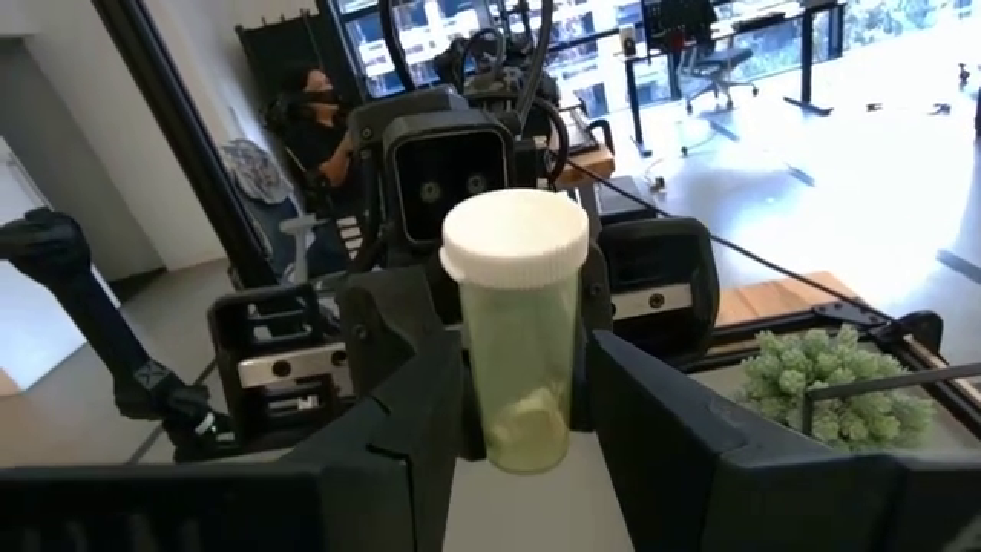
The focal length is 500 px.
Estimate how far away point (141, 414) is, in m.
0.684
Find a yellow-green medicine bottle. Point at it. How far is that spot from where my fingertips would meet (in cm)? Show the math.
Where the fingertips would meet: pixel (532, 362), depth ≈ 10.9 cm
Yellow-green medicine bottle: pixel (515, 230), depth ≈ 9.2 cm
Ahead = object depth − fingertip depth = 9.2 − 10.9 = -1.7 cm
Right of the fingertips ≈ -0.5 cm
Down from the fingertips ≈ -2.7 cm
Straight-line distance = √(ahead² + right² + down²) = √((-1.7)² + (-0.5)² + (-2.7)²) = 3.2 cm
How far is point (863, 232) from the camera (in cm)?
262.5
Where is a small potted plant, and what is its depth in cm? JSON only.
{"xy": [880, 420], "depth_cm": 40.3}
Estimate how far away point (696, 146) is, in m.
4.370
